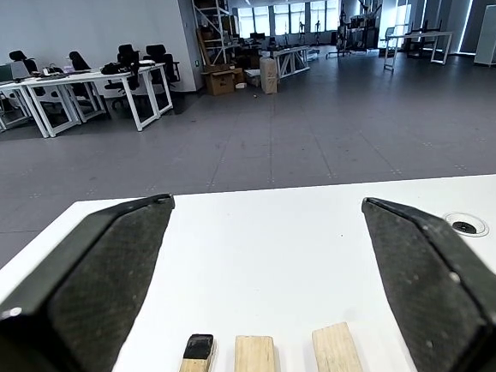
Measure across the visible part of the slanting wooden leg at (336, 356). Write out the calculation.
Real size ≈ 3.6 cm
Edges: (317, 363), (356, 351)
Size in the image = √((356 - 317)² + (363 - 351)²) = 41 px
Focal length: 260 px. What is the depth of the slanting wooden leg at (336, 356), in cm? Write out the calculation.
Depth = focal length · real size / size in the image = 260 · 3.6 / 41 = 22.8 cm
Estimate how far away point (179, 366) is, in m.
0.250
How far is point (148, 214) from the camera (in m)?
0.081
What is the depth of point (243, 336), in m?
0.250
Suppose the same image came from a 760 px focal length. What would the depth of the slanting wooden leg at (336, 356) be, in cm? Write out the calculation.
Depth = focal length · real size / size in the image = 760 · 3.6 / 41 = 66.7 cm
